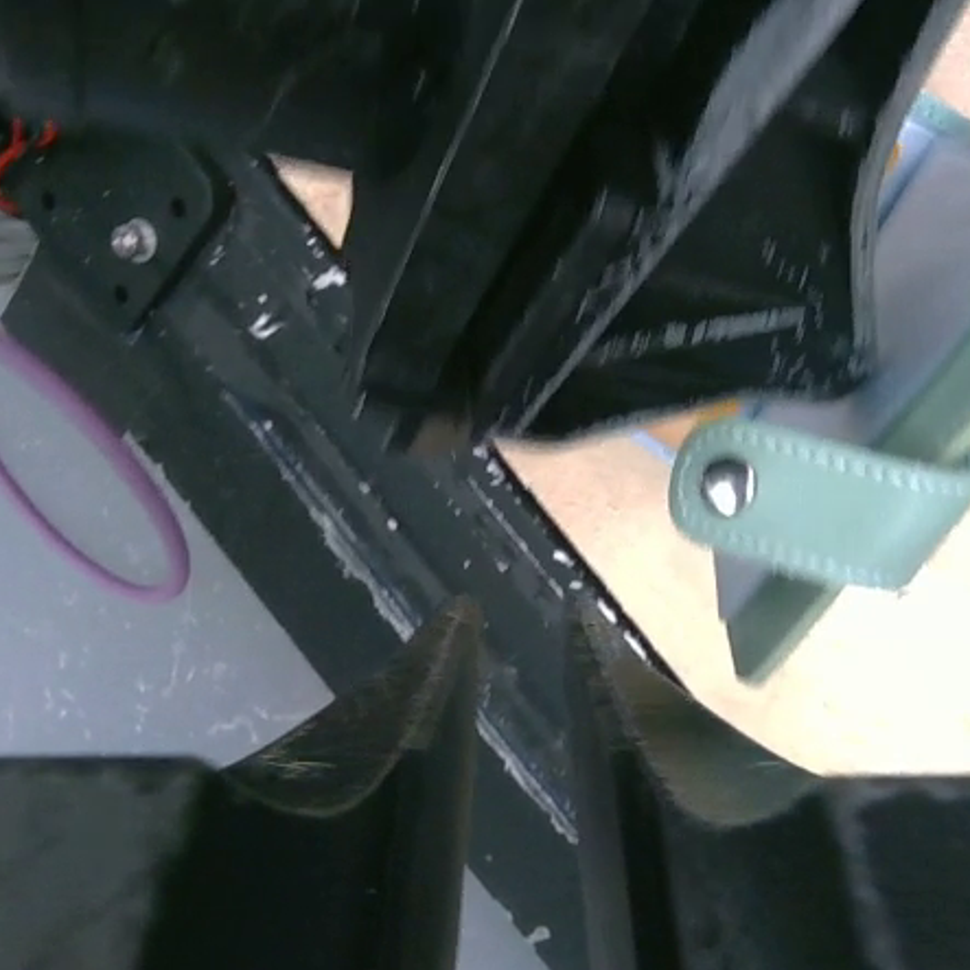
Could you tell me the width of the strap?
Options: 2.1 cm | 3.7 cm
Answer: 2.1 cm
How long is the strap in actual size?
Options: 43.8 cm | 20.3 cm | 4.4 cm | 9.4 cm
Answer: 4.4 cm
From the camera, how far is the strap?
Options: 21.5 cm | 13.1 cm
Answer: 13.1 cm
